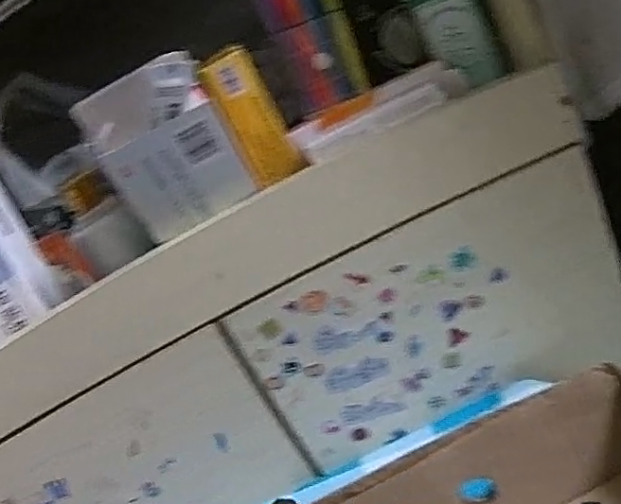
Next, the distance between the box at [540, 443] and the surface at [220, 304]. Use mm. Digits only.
217
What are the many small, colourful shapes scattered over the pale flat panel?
They look like stickers.
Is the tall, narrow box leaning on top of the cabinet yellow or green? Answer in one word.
Yellow
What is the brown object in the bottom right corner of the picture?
It is a cardboard box.
